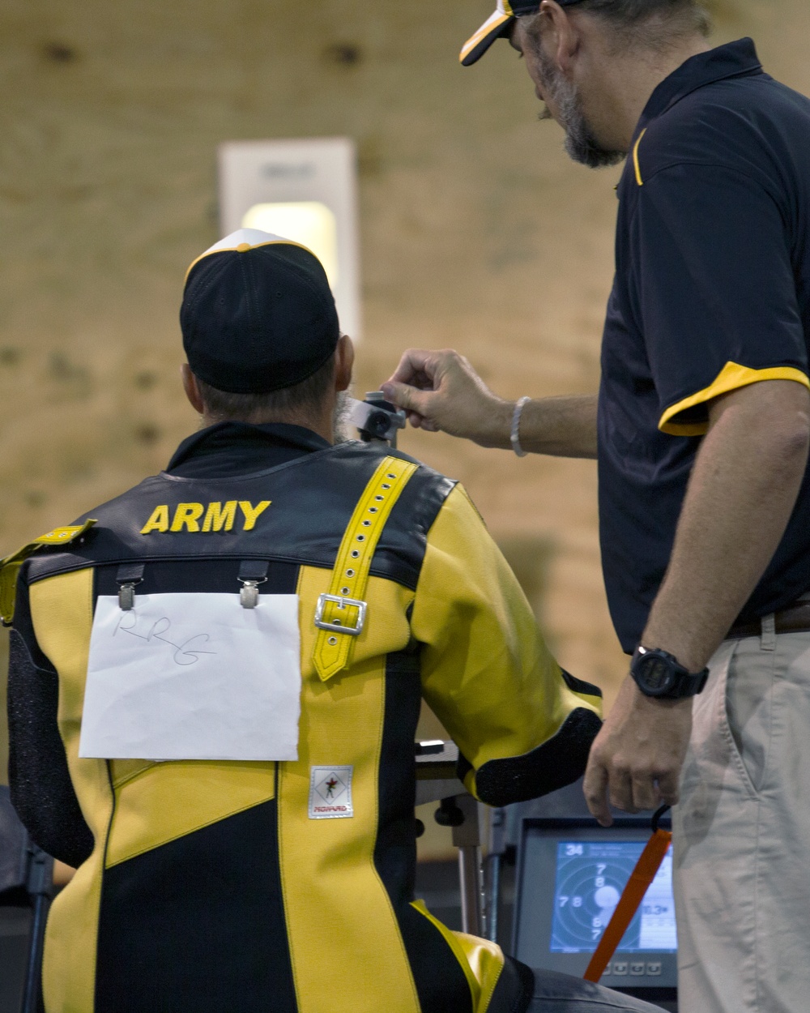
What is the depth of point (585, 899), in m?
9.480
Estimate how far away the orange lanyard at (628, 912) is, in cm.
876.8
